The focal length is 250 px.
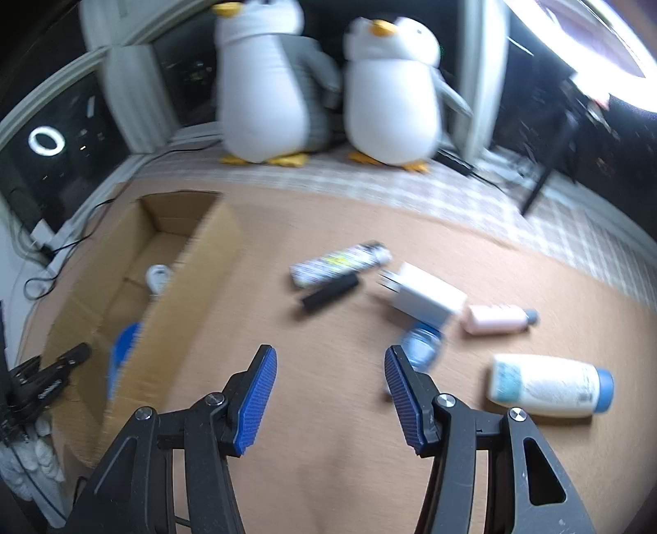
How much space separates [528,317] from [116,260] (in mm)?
438

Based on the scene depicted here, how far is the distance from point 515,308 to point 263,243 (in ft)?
0.798

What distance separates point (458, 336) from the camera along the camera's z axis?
0.592 feet

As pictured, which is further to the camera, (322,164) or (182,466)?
(322,164)

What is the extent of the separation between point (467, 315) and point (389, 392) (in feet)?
0.281

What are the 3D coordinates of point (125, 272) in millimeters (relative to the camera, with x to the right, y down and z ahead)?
(-260, -16, 244)

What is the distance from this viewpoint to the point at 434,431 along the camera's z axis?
64mm

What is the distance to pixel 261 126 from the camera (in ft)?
0.913

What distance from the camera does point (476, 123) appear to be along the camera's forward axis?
252mm

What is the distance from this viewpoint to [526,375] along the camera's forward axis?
5.27 inches

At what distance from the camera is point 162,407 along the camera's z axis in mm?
161

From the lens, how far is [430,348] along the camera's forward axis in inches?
6.52

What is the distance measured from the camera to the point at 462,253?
0.730ft

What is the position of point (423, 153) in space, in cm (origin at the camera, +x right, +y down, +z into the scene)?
(11.9, -16.7, 27.6)

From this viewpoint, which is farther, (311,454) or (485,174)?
(485,174)

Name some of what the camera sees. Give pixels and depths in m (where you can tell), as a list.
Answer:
- pink bottle (497,318): 0.164 m
- blue cap (604,391)
- white charger (425,293): 0.165 m
- silver tube (341,263): 0.215 m
- small clear blue-tinted bottle (423,343)
- box (164,279)

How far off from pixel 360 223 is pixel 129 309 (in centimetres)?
27.4

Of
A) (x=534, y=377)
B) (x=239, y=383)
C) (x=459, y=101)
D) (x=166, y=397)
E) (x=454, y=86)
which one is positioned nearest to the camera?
(x=239, y=383)
